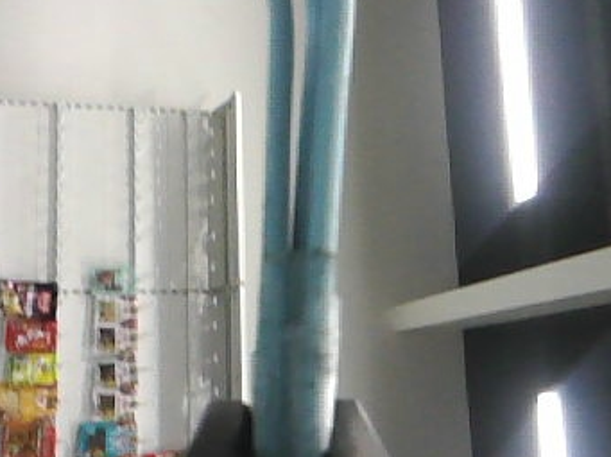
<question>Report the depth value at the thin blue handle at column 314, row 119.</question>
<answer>11.6 centimeters.</answer>
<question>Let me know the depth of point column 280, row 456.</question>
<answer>10.5 centimeters.</answer>
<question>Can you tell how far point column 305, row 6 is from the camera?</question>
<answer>10.8 centimeters.</answer>
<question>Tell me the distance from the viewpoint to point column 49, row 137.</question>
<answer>421.2 centimeters.</answer>
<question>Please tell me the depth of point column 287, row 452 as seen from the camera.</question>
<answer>10.6 centimeters.</answer>
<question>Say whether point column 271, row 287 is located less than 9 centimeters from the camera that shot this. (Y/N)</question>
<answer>N.</answer>
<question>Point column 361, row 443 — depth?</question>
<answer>10.3 centimeters.</answer>
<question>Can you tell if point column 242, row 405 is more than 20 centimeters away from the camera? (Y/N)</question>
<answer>N.</answer>
